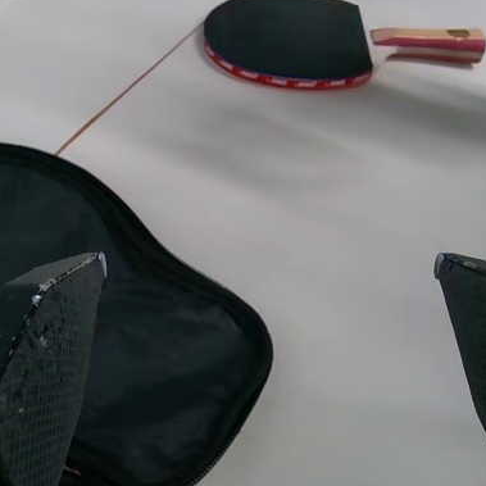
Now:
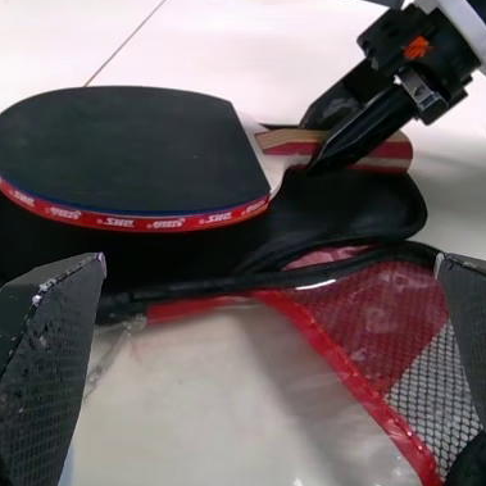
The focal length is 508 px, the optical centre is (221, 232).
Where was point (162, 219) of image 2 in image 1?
moved
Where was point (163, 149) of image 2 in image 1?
moved
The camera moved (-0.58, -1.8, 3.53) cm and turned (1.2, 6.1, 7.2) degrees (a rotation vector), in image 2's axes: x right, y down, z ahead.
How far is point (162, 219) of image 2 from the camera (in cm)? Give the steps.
Match in image 1: it moved, so can't triangulate
Depth by eye ≈ 22.7 cm
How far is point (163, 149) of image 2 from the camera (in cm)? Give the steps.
Match in image 1: it moved, so can't triangulate
Depth by eye ≈ 27.3 cm
